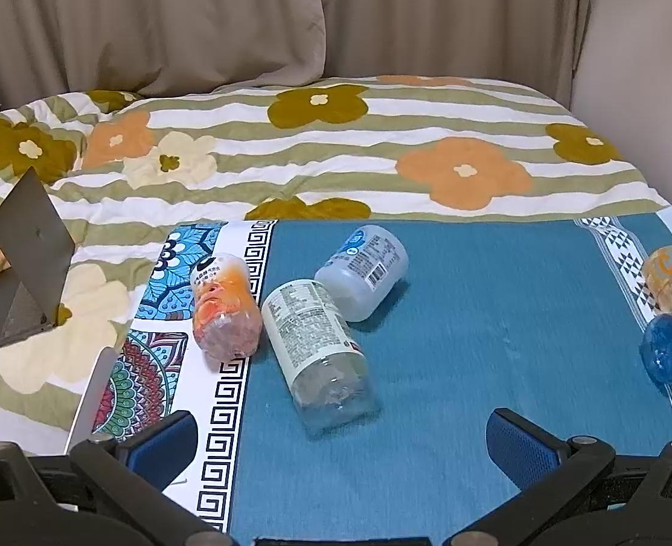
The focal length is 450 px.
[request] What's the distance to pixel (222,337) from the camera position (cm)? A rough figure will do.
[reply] 36 cm
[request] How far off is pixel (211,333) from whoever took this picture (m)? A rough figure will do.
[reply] 0.35 m
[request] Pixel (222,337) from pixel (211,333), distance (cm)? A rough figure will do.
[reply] 1 cm
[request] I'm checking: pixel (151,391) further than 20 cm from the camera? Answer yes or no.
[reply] yes
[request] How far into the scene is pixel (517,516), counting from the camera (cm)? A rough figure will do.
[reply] 6 cm
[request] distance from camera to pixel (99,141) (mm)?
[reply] 1124 mm
